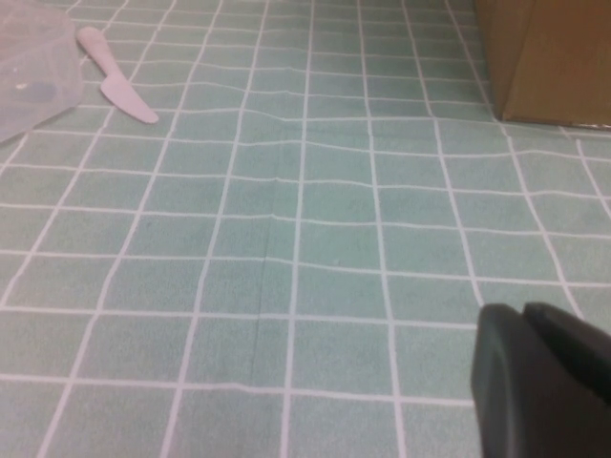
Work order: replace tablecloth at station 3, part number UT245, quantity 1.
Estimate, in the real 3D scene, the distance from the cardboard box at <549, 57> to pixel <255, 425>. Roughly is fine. 315 mm
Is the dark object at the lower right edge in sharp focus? No, it looks blurry compared with the checked surface.
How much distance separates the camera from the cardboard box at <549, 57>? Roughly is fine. 394 mm
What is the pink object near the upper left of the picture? It looks like a pink plastic knife.
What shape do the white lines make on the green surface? A grid of four-sided checks
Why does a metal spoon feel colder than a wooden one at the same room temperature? Metal conducts heat away from your hand faster than wood does.
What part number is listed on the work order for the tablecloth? UT245
